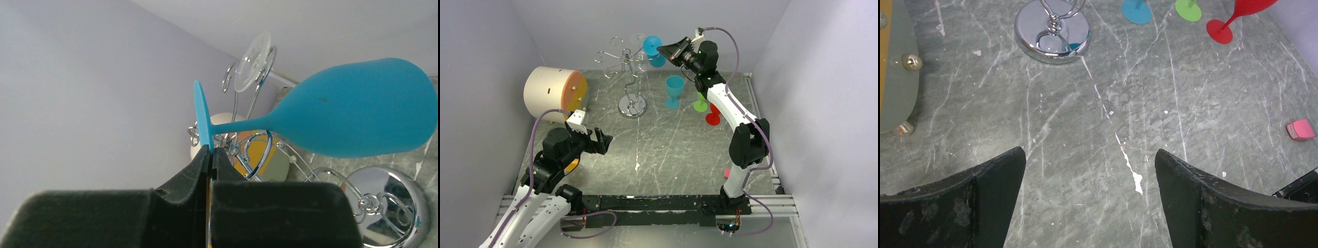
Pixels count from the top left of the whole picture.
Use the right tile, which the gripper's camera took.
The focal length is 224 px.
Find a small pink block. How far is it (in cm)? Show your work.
Location: (1300, 129)
Edges: (1288, 134), (1310, 127)
Size in pixels = sqrt((1310 - 1288)^2 + (134 - 127)^2) = 23 px
Real size ≈ 4.7 cm
Distance = focal length * real size / size in pixels = 224 * 4.7 / 23 = 45.8 cm
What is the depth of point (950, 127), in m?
0.339
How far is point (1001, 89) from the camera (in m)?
0.378
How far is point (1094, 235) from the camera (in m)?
0.334
